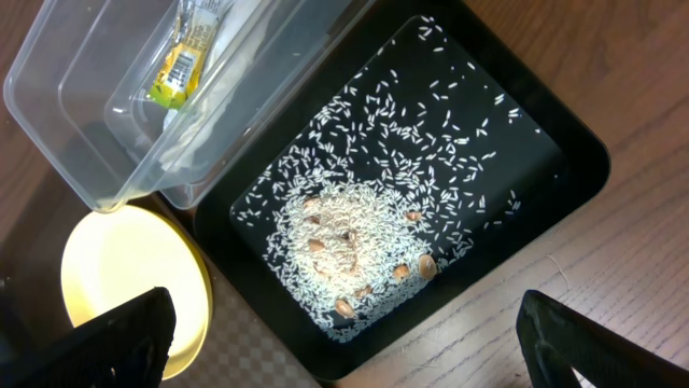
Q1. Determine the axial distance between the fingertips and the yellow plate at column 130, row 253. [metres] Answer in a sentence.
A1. Projected onto the approach axis, the distance from the fingertips to the yellow plate at column 130, row 253 comes to 0.232 metres.

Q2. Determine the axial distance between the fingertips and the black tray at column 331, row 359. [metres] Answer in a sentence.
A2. Projected onto the approach axis, the distance from the fingertips to the black tray at column 331, row 359 comes to 0.150 metres.

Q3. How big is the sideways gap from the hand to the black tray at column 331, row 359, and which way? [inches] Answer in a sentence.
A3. To line the gripper up with the black tray at column 331, row 359, it needs to move 0.4 inches to the left.

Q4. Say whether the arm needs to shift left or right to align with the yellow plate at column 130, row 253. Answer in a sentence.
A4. To line up with the yellow plate at column 130, row 253, the gripper must shift left.

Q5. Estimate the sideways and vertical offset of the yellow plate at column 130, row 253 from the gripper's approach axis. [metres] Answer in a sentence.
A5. Aligning the claw with the yellow plate at column 130, row 253 in the gripper's frame takes 0.223 metres to the left and 0.139 metres down.

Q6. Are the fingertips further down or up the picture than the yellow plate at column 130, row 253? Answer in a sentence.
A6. The fingertips are further down in the picture.

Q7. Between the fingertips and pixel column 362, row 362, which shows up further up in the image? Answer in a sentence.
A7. The fingertips are further up in the image.

